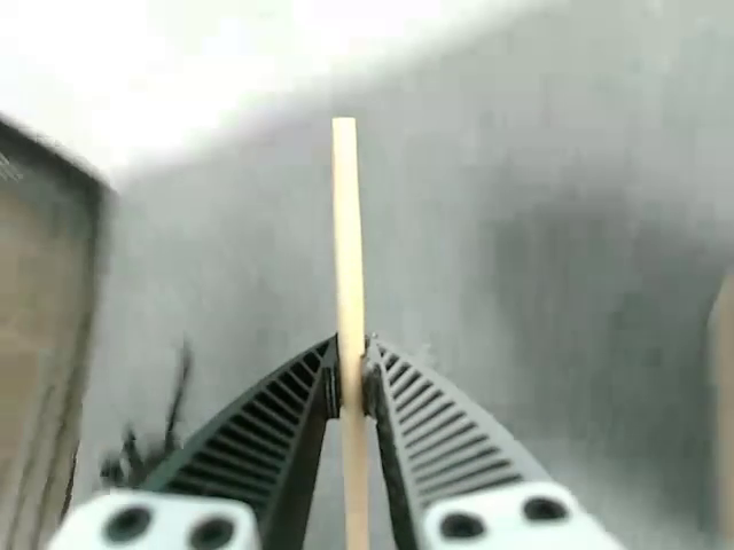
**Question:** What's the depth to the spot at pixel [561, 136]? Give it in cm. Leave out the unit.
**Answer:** 36.5

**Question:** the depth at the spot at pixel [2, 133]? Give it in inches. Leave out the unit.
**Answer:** 19.8

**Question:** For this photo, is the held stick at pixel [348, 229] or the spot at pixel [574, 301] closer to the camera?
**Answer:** held stick at pixel [348, 229]

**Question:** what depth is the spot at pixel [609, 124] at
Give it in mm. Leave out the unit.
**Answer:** 352

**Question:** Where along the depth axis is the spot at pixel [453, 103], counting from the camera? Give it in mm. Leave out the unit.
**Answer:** 418

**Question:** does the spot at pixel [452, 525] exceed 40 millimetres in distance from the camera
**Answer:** Yes.

